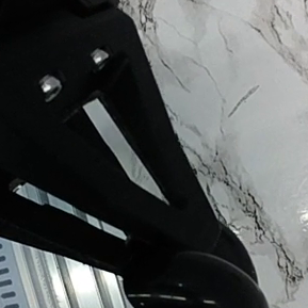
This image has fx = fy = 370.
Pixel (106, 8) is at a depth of 4.3 inches.
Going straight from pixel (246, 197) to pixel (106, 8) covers 6.2 inches.
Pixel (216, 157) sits 9.3 inches from the camera.
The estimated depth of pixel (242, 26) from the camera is 9.5 inches.
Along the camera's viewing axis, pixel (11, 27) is 3.3 inches out.
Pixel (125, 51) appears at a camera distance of 4.2 inches.
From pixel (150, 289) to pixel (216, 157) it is 6.4 inches.
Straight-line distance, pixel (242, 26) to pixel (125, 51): 6.3 inches.
